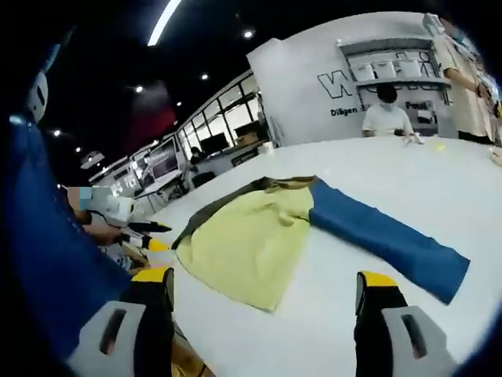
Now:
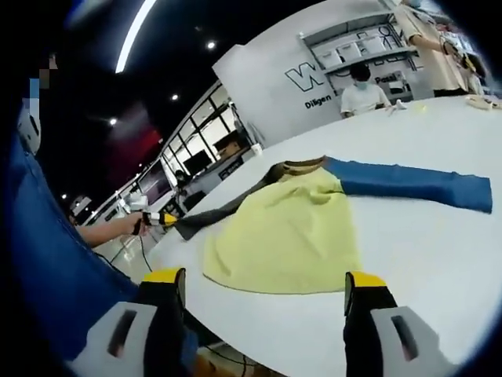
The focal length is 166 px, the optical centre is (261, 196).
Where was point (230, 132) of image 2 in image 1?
[252, 121]
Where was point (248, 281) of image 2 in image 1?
[202, 273]
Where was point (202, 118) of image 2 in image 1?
[229, 101]
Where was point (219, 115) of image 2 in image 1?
[245, 103]
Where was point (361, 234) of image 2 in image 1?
[300, 268]
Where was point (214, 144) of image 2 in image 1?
[235, 129]
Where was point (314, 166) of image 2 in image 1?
[304, 184]
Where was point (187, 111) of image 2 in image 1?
[215, 92]
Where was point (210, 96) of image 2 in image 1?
[240, 83]
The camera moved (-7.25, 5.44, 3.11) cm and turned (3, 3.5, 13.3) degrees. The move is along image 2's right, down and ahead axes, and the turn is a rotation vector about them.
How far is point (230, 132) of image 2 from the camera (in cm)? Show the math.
Match in image 1: (252, 121)
Lens distortion: too large to triangulate
Estimated depth ≈ 397.4 cm
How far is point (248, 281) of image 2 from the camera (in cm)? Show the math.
Match in image 1: (202, 273)
Lens distortion: too large to triangulate
Estimated depth ≈ 23.9 cm
